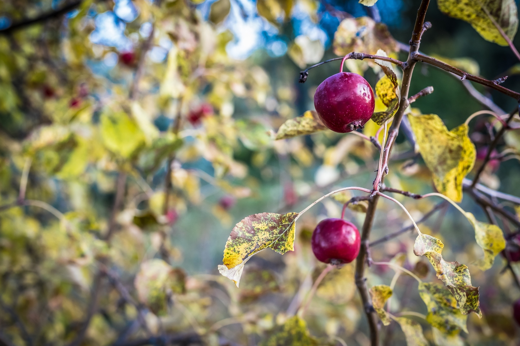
Q: Could you estimate how far the spotted yellow leaf near [444, 152] is from the camera?
1: 40.4 cm
2: 14.2 cm
3: 24.0 cm
4: 8.4 cm
A: 3: 24.0 cm
Q: whats closer to the camera the point at [503, 20] or the red apple near [344, 102]
1: the point at [503, 20]
2: the red apple near [344, 102]
A: 2: the red apple near [344, 102]
Q: how far between the brown branch near [349, 56] and the red apple near [344, 102]
Measure in cm.
A: 2.2 cm
